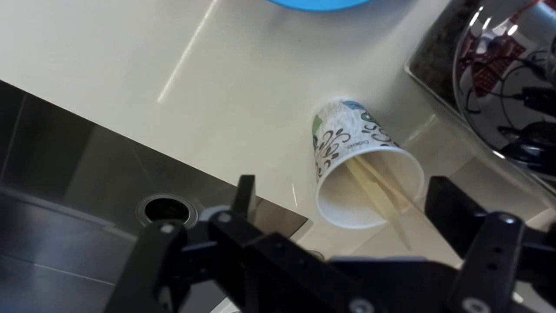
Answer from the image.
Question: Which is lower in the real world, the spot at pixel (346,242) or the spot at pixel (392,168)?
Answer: the spot at pixel (346,242)

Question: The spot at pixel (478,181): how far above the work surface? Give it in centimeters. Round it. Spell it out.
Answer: three centimetres

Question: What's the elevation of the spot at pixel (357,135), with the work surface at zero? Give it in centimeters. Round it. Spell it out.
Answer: nine centimetres

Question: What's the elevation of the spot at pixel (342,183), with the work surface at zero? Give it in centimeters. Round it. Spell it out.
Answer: seven centimetres

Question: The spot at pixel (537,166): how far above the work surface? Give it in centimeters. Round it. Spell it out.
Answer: fifteen centimetres

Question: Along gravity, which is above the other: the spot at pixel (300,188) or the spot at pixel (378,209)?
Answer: the spot at pixel (378,209)

